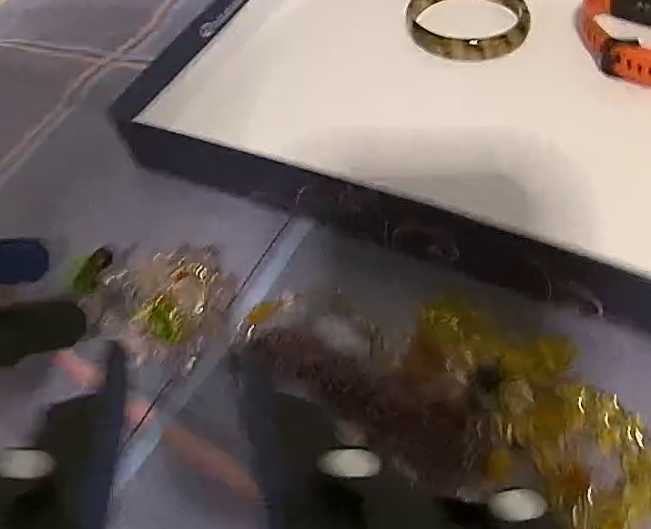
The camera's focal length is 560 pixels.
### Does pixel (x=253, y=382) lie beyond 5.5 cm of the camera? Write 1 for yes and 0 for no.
1

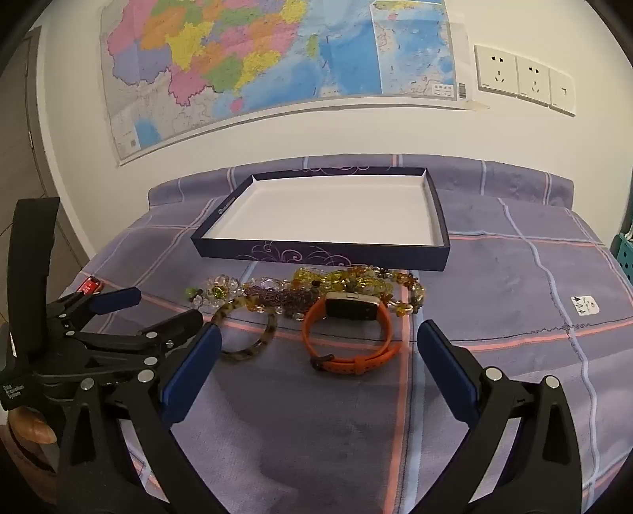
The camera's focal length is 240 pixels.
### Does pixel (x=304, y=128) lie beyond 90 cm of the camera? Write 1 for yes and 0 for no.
0

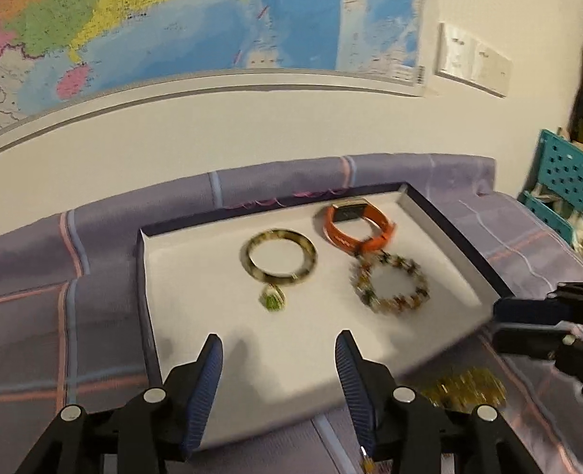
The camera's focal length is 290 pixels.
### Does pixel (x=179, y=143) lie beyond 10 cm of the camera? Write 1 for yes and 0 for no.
1

